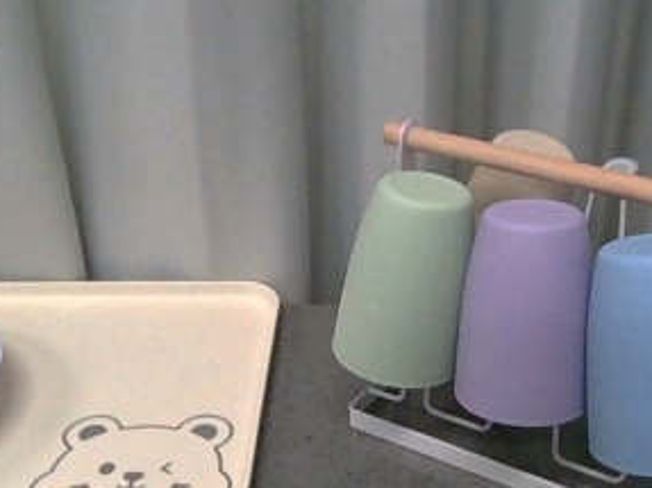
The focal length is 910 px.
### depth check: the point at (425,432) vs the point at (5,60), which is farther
the point at (5,60)

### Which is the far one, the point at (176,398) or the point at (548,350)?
the point at (176,398)

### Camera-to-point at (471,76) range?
approximately 0.668 m

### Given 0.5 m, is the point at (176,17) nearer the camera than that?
no

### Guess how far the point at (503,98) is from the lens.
approximately 0.674 m

